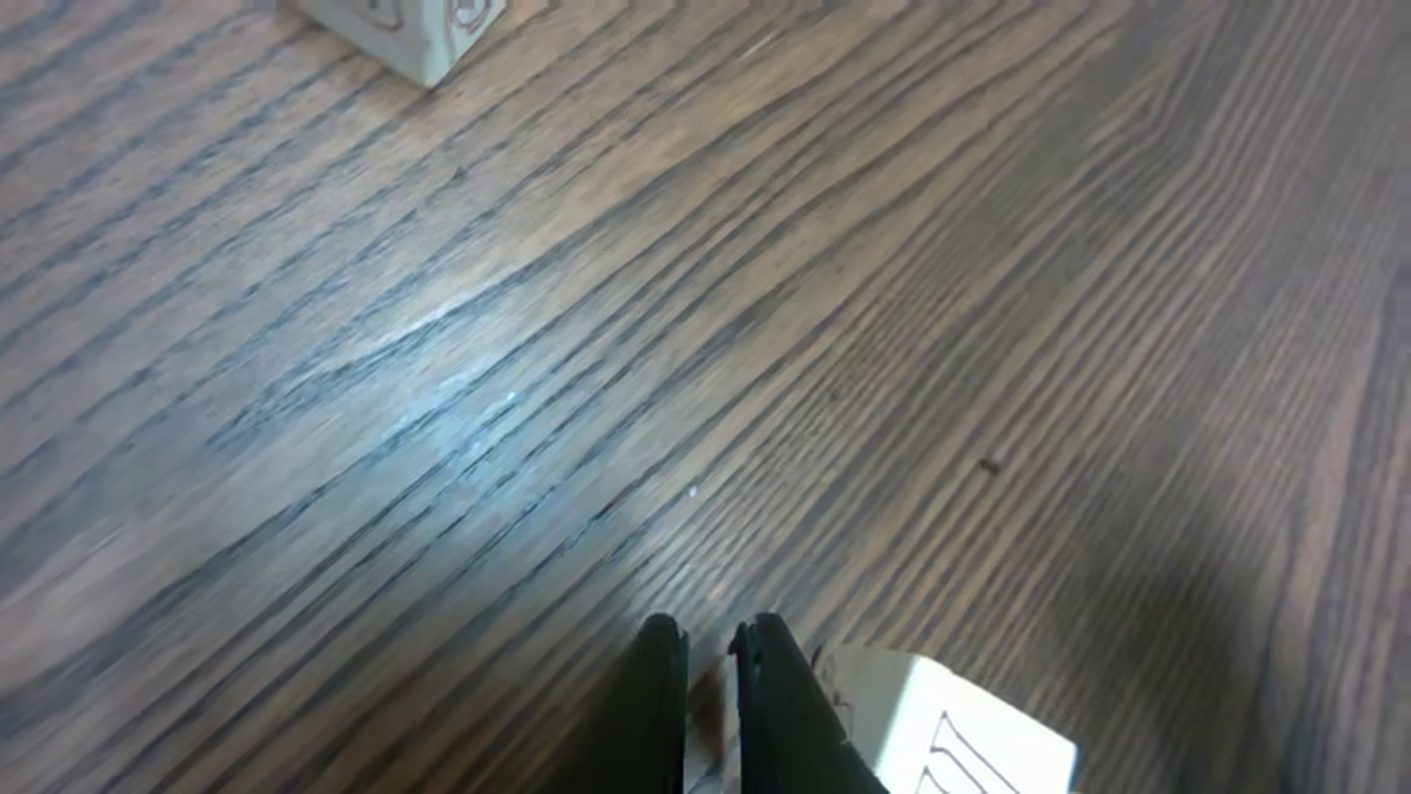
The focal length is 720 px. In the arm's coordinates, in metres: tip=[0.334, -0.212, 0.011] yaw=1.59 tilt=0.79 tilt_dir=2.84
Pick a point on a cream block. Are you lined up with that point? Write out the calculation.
Cream block: at (968, 748)
Going straight down, the gripper lands at: (660, 644)
Gap right in the picture ≈ 0.034 m
Gap up in the picture ≈ -0.012 m
Picture right, in the arm's axes = (cos(yaw), sin(yaw)) = (cos(1.59), sin(1.59)) = (-0.019, 1.000)
Picture up, in the arm's axes = (-sin(yaw), cos(yaw)) = (-1.000, -0.019)
Move = gap right × picture right + gap up × picture up = 0.034 × (-0.019, 1.000) + (-0.012) × (-1.000, -0.019) = (0.011, 0.034) m
New position = tip + move = (0.334, -0.212) + (0.011, 0.034) = (0.345, -0.178) m
Length of the move = √(0.011² + 0.034²) = 0.036 m
Lined up (within 0.02 m)? 0.036 ≥ 0.02, so no
